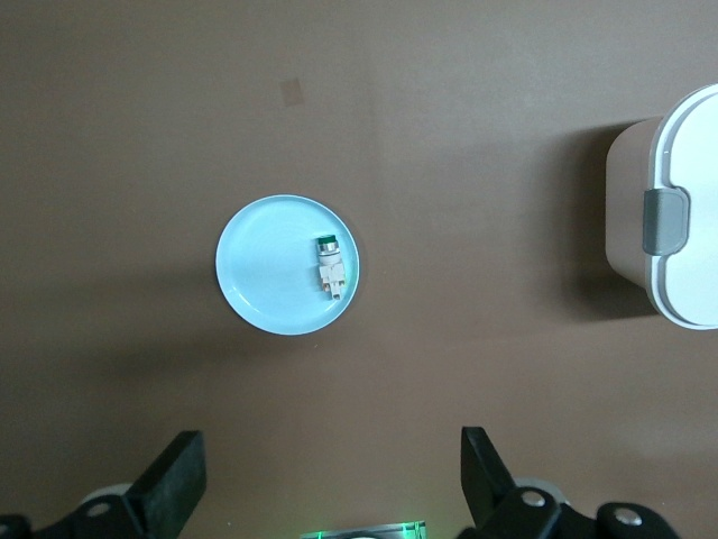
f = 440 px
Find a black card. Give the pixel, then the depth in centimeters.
Black card not found.
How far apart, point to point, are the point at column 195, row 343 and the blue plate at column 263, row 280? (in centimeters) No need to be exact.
Approximately 13 centimeters.
